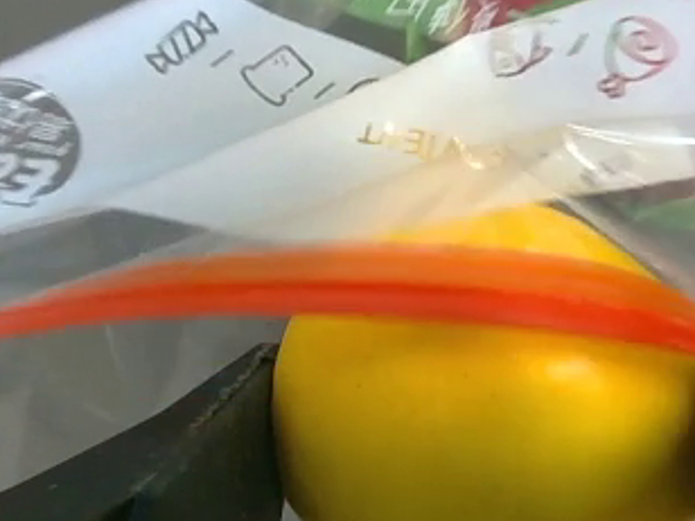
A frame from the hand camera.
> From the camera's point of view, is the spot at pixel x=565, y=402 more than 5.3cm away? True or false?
True
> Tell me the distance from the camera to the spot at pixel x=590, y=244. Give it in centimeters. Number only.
11.8
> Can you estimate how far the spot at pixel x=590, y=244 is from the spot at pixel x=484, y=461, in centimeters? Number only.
3.3
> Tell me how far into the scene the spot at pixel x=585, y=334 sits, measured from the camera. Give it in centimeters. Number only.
10.8
